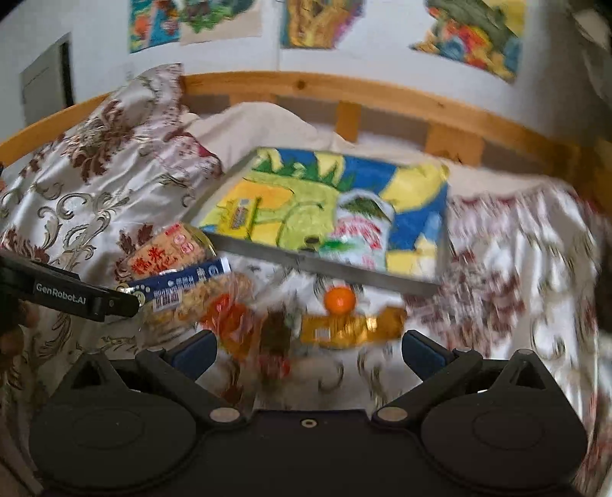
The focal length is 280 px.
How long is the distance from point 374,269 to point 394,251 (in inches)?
2.73

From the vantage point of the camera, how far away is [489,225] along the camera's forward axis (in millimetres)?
369

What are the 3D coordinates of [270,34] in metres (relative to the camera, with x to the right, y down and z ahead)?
(-0.092, -0.534, 0.504)

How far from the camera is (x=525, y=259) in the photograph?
0.298 metres

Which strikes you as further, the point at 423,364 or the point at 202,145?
the point at 202,145

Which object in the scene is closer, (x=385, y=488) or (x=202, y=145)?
(x=385, y=488)

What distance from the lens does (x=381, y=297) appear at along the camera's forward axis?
31.5cm

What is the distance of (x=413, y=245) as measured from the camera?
362mm

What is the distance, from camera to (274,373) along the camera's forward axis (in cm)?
22.0

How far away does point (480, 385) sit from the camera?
74 mm

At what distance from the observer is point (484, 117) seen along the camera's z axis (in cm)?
42.1

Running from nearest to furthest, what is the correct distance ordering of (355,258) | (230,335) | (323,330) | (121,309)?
1. (121,309)
2. (230,335)
3. (323,330)
4. (355,258)

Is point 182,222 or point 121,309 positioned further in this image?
point 182,222

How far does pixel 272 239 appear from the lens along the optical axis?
0.386 meters

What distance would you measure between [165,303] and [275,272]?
139 millimetres

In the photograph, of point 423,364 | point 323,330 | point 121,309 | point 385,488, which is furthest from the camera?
point 323,330

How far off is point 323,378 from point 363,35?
63.1 centimetres

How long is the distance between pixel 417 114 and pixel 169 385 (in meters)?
0.576

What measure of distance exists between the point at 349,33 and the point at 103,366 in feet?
2.201

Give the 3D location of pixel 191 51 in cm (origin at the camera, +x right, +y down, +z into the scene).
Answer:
(-32.3, -58.0, 56.8)

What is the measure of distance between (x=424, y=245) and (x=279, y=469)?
35.3 cm

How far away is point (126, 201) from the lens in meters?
0.358

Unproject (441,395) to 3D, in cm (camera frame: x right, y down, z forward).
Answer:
(3.4, 3.4, 6.2)
